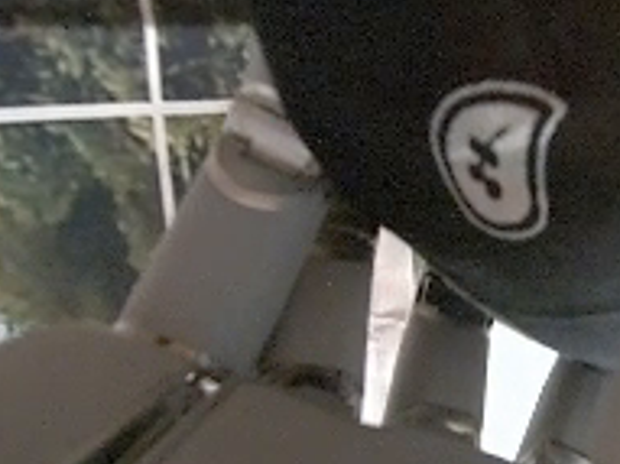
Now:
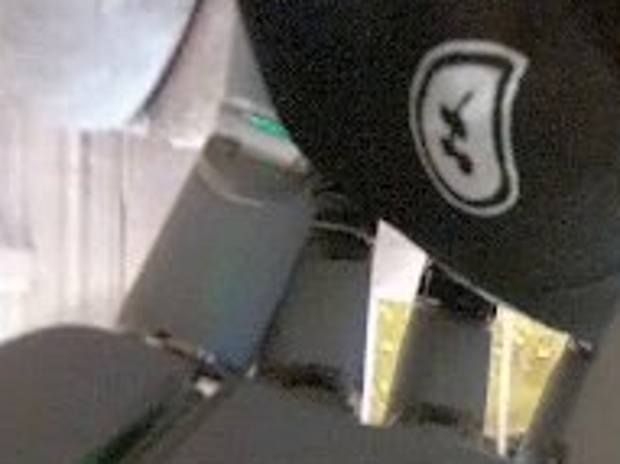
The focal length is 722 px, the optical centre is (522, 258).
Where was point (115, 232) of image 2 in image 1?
out of view
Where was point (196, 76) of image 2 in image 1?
out of view
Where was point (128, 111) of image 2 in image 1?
out of view
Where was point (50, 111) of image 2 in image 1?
out of view
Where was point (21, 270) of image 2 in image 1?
out of view
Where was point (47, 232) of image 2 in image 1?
out of view
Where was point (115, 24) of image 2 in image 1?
out of view
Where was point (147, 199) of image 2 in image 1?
out of view
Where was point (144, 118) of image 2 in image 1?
out of view
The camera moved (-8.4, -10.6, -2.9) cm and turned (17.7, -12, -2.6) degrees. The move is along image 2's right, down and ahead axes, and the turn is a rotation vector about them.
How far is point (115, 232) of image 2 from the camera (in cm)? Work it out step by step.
Match in image 1: out of view, so can't triangulate
Depth ≈ 33.7 cm
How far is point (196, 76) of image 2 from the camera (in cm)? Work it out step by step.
Match in image 1: out of view, so can't triangulate
Depth ≈ 34.1 cm
